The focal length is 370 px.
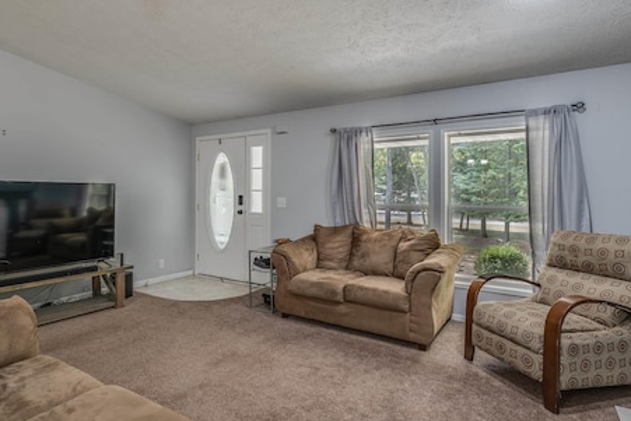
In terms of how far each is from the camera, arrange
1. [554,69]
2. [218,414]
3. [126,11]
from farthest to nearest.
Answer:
[554,69], [126,11], [218,414]

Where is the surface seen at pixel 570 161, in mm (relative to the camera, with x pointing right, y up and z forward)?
(2120, 418, 3311)

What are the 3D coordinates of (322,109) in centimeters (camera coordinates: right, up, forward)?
(7, 124, 457)

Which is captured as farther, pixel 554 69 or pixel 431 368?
pixel 554 69

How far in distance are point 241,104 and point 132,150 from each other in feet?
5.21

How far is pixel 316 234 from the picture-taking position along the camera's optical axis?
4222mm

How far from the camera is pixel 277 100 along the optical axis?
173 inches

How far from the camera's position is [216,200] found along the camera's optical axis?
216 inches

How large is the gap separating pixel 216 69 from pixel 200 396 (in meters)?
2.90

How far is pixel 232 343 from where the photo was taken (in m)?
3.11

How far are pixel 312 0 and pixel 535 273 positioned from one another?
296 cm

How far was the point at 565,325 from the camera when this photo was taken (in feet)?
8.01

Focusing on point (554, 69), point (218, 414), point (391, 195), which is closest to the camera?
point (218, 414)

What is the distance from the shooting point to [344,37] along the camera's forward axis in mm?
2917

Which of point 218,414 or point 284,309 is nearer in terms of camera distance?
point 218,414

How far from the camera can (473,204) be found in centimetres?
390

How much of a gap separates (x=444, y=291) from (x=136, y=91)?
406 centimetres

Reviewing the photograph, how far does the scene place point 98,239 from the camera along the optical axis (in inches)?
157

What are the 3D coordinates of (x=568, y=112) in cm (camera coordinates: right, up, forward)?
(212, 84, 332)

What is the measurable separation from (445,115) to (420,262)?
5.03 ft

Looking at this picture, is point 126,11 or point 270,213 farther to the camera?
point 270,213

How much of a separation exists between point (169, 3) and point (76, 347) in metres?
2.79

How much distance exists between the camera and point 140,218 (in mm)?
4868
